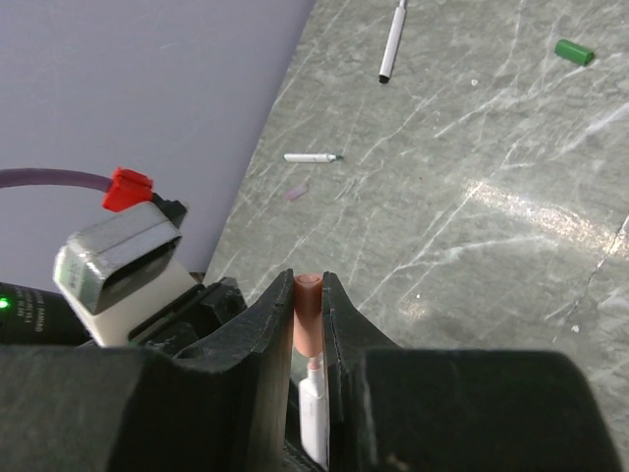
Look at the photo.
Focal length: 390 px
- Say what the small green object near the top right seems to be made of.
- Plastic
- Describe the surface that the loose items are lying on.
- Grey, marble-patterned surface with pale veins
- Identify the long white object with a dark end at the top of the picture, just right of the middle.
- It is a white marker pen with a black tip end.
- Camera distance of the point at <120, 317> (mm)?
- About 183 mm
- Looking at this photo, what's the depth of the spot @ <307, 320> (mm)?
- About 142 mm
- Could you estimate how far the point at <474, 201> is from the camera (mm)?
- About 383 mm
